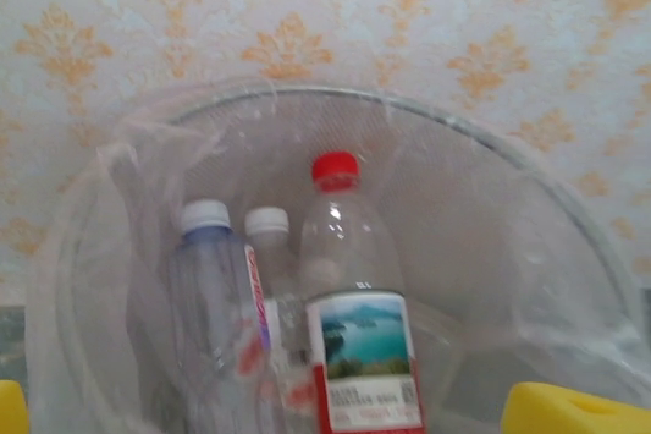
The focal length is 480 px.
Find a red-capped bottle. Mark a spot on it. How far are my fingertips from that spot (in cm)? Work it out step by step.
Where the fingertips would meet: at (263, 404), depth ≈ 9.4 cm
Red-capped bottle: at (370, 419), depth ≈ 24.6 cm
Ahead = object depth - fingertip depth = 24.6 - 9.4 = 15.2 cm
Right of the fingertips ≈ 5.7 cm
Down from the fingertips ≈ 6.5 cm
Straight-line distance = √(ahead² + right² + down²) = √(15.2² + 5.7² + 6.5²) = 17.5 cm
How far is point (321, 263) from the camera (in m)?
0.30
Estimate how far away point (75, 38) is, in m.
0.30
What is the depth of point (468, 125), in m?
0.29
